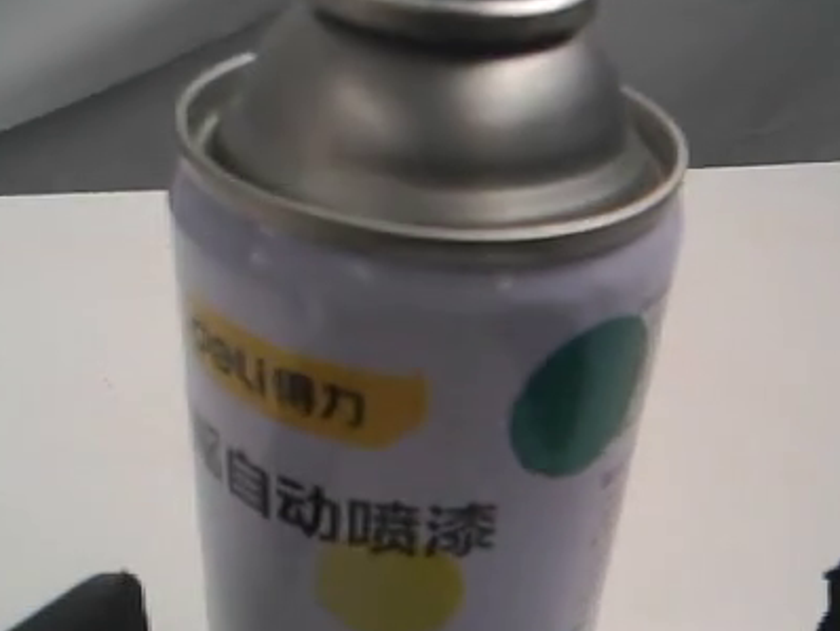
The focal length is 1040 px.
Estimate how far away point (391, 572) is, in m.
0.119
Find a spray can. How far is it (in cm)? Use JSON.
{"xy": [425, 203], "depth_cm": 10.0}
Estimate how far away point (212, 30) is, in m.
0.586
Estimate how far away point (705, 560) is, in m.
0.262
